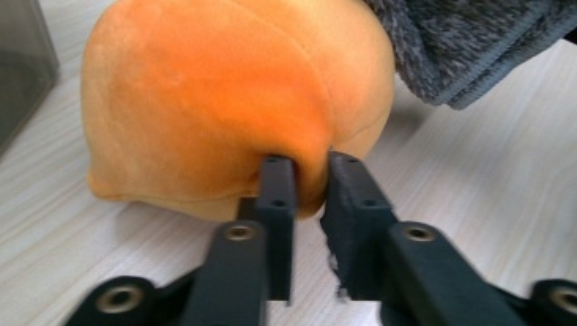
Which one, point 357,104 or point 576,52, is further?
point 576,52

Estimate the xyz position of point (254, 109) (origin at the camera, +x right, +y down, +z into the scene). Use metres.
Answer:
(-0.009, -0.014, 0.088)

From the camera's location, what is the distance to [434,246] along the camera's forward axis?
6.3 centimetres

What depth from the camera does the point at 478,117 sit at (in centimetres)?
25.7

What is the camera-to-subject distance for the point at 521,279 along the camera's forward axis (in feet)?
0.605

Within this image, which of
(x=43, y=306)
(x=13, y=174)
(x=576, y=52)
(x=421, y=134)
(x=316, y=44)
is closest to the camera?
(x=316, y=44)

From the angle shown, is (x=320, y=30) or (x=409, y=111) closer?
(x=320, y=30)

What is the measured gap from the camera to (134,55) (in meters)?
0.089

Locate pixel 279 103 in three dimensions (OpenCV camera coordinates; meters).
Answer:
(-0.002, -0.016, 0.090)

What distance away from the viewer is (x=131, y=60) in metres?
0.089

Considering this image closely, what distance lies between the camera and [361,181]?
3.26 inches

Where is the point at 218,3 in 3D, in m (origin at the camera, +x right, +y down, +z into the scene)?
(-0.020, -0.044, 0.095)

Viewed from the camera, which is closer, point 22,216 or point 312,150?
point 312,150

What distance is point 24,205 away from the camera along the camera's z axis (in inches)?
6.44

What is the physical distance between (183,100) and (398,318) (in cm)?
7.1

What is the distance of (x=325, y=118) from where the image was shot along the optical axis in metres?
0.096

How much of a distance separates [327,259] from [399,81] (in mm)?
162

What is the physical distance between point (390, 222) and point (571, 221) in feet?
0.680

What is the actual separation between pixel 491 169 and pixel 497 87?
93 millimetres

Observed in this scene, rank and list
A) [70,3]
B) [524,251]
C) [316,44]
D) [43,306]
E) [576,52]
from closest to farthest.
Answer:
[316,44] < [43,306] < [524,251] < [70,3] < [576,52]

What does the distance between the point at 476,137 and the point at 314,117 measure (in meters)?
0.196

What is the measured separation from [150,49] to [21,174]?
0.138m

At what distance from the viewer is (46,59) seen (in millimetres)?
198
